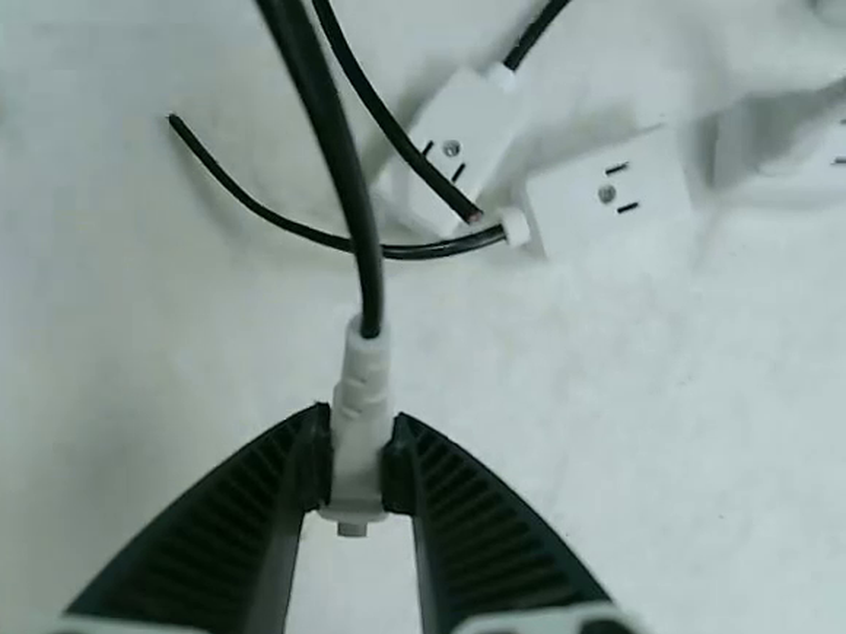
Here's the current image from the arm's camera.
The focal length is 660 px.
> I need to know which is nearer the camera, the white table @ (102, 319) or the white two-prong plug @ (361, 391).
The white two-prong plug
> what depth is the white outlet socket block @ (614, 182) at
About 20.8 cm
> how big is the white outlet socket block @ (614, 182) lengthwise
About 4.9 cm
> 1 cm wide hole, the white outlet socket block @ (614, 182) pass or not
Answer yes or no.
No
